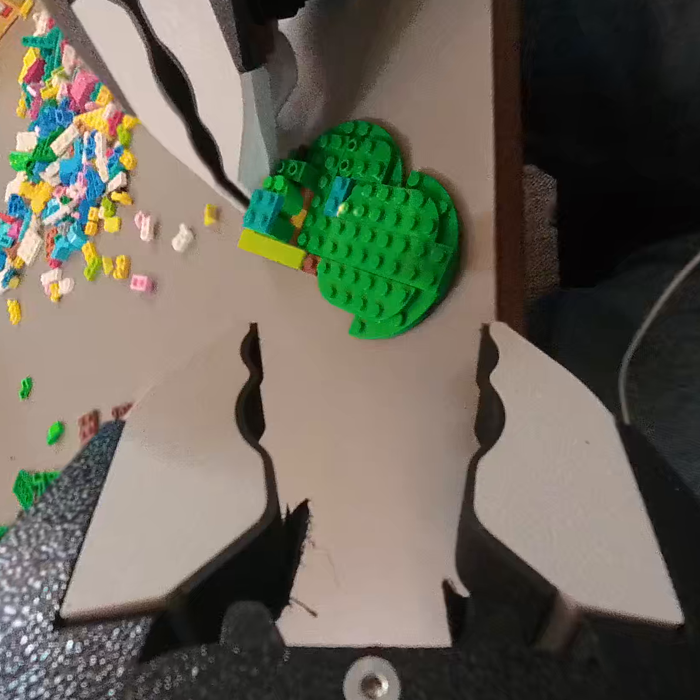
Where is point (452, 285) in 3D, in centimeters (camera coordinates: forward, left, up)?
(16.0, -3.5, 2.2)

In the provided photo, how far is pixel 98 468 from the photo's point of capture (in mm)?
81

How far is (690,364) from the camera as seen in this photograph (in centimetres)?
19.3

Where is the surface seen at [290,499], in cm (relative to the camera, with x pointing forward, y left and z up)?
(18.9, 2.3, -6.0)

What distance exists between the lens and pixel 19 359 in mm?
375

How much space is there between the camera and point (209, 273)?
245mm

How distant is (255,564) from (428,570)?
96 mm

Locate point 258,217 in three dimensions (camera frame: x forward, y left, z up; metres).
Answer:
(0.189, 0.035, 0.052)

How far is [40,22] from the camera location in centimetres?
42.7

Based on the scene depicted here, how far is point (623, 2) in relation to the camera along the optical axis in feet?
0.851

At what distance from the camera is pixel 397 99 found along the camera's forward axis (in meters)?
0.186

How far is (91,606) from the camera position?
61 millimetres

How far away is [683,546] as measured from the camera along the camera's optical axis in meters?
0.066
